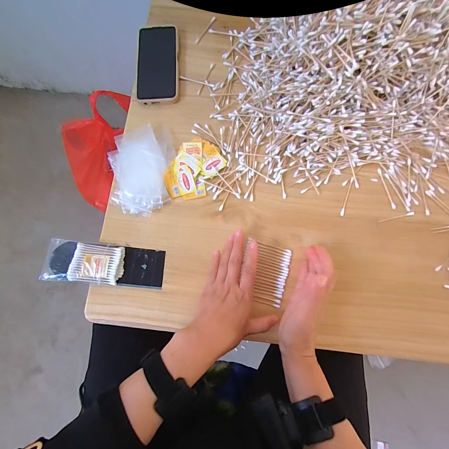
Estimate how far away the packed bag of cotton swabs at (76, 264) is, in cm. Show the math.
Edges: (45, 260), (124, 265)
True span across the line of sight ≈ 12.3 cm
Span in pixels = √((124 − 45)² + (265 − 260)²) = 79 px
Focal length ≈ 240 px
Distance from the camera = focal length × true span / span in pixels = 240 × 12.3 / 79 = 37.4 cm
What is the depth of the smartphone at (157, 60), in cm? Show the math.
Edges: (157, 26), (157, 102)
True span across the line of sight ≈ 14.3 cm
Span in pixels = 102 − 26 = 76 px
Distance from the camera = focal length × true span / span in pixels = 240 × 14.3 / 76 = 45.2 cm
